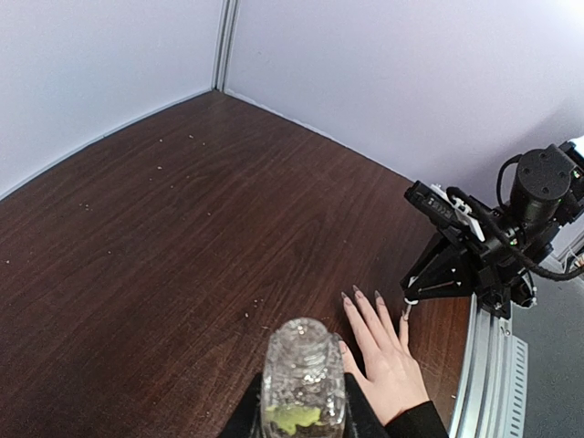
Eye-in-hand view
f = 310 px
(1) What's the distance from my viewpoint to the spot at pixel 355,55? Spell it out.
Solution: Fifty-eight centimetres.
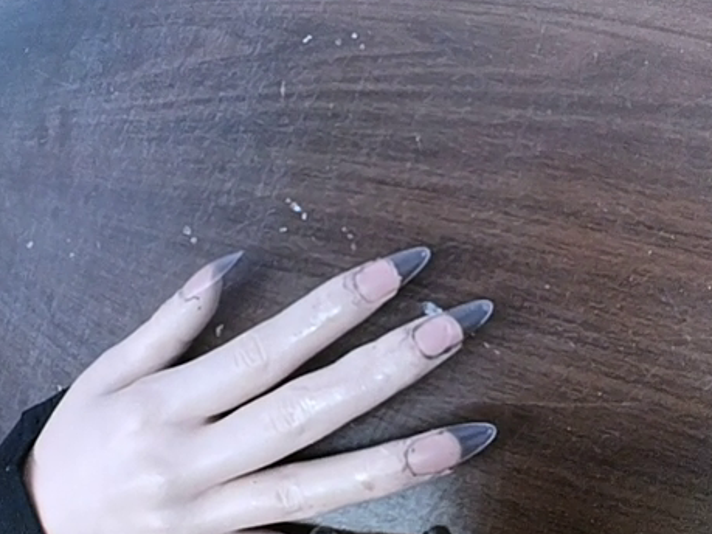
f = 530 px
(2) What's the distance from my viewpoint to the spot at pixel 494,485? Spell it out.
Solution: Thirteen centimetres.
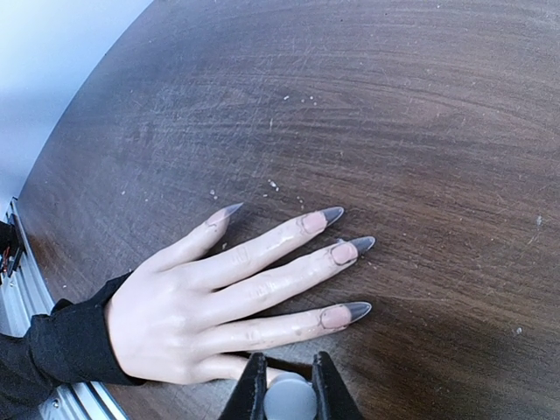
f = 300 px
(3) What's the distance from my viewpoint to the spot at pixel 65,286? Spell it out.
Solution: Twenty-six centimetres.
